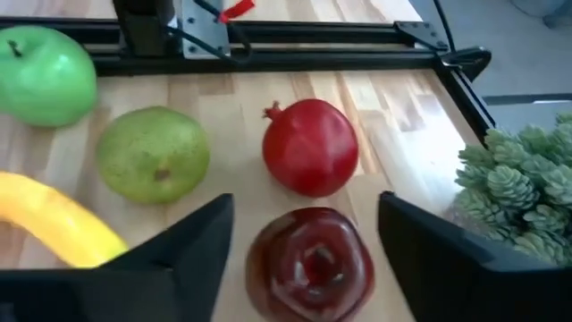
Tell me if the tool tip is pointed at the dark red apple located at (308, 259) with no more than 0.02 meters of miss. no
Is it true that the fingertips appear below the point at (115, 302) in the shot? No.
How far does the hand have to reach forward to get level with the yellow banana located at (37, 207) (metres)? Around 0.073 meters forward.
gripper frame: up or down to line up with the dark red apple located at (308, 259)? In the end effector's frame, pointing straight at the dark red apple located at (308, 259) requires the gripper to move down.
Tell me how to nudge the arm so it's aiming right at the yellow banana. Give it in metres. 0.177 meters to the left and 0.043 meters down in the gripper's own frame.
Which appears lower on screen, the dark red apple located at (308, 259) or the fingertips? In the image, the dark red apple located at (308, 259) appears lower than the fingertips.
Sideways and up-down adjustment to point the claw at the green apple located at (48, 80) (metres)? Adjust 0.197 meters to the left and 0.034 meters up.
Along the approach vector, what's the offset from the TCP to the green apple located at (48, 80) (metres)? Roughly 0.138 meters ahead of the tips.
